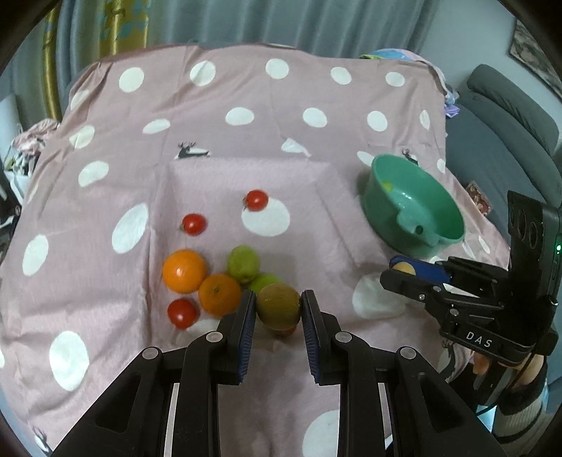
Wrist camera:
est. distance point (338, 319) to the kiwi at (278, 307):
15.2 cm
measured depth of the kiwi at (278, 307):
10.3 cm
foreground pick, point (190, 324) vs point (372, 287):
point (190, 324)
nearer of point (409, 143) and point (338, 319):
point (338, 319)
